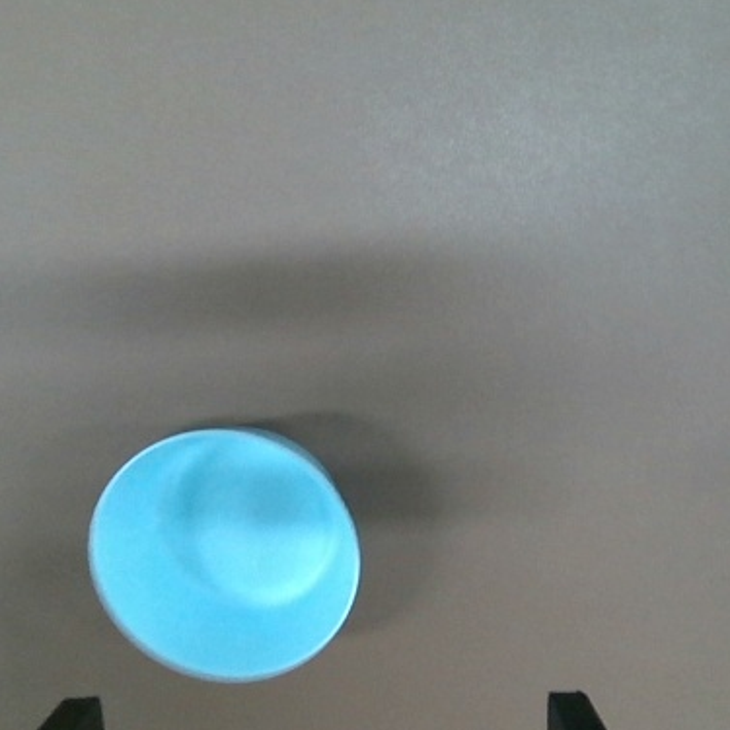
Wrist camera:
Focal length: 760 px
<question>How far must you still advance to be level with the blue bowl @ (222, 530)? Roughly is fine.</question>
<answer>20 cm</answer>
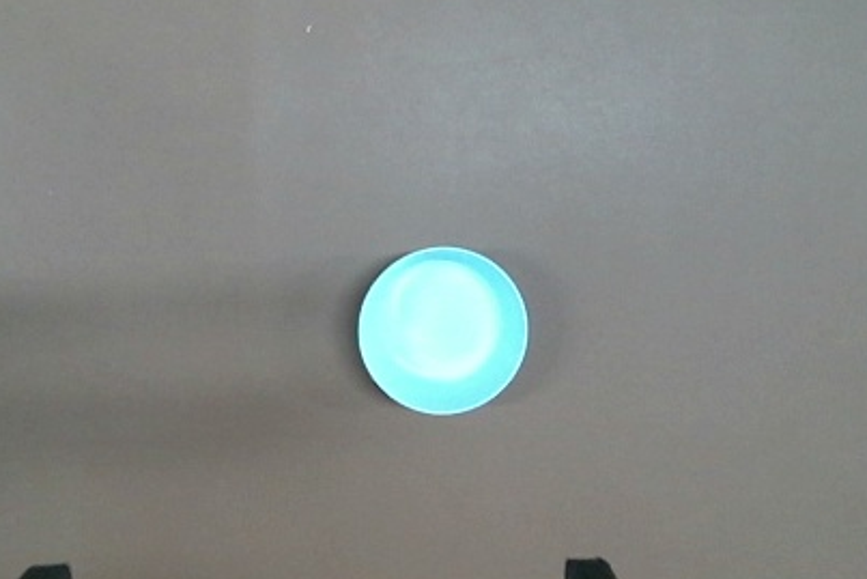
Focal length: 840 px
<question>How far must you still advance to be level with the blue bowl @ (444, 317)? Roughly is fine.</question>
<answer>44 cm</answer>
